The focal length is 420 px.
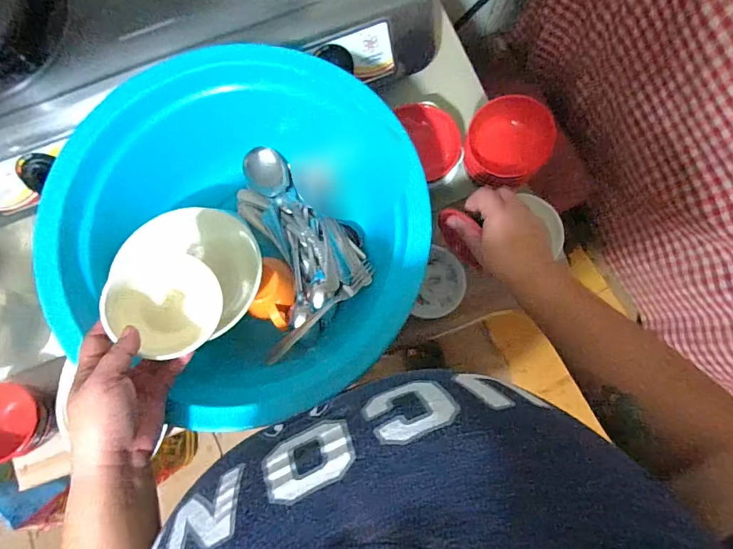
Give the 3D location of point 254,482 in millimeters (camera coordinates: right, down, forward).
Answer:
(-59, 110, 223)

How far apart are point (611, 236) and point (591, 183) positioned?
150 mm

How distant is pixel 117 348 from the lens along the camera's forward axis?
35.1 centimetres

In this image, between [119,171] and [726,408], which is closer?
[726,408]

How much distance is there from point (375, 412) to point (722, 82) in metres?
0.808

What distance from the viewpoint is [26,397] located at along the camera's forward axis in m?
0.537

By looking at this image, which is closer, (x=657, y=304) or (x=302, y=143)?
(x=302, y=143)

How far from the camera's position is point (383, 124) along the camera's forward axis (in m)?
0.450

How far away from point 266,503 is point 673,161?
964mm

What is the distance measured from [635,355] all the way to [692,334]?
0.851 m

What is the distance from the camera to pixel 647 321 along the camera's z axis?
43.91 inches

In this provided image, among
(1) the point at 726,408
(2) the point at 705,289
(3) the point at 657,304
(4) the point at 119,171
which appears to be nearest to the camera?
(1) the point at 726,408

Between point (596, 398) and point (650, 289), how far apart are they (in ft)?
2.812

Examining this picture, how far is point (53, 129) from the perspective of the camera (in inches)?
22.38

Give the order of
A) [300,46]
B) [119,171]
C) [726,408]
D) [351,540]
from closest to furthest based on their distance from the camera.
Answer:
1. [351,540]
2. [726,408]
3. [119,171]
4. [300,46]

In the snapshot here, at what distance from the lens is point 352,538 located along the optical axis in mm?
186

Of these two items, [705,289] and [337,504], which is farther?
[705,289]

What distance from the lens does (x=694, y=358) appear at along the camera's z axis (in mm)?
1001

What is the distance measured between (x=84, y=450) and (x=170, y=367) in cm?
9.3

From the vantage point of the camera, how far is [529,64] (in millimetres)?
1101

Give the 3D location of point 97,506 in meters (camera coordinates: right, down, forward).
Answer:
(-0.198, 0.170, 0.310)

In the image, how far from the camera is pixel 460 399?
0.235m

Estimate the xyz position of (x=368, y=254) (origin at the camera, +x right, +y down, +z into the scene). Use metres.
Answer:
(0.002, -0.025, 0.547)
